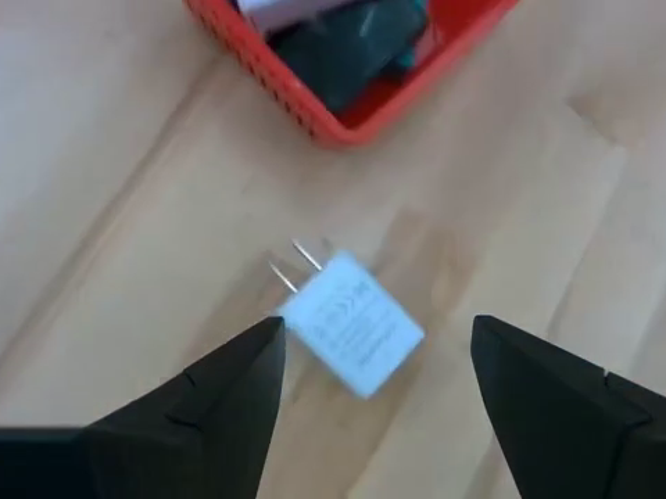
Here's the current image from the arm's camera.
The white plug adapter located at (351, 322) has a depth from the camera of 17 cm.
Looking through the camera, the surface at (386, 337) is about 17 cm away.
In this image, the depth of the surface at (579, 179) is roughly 22 cm.
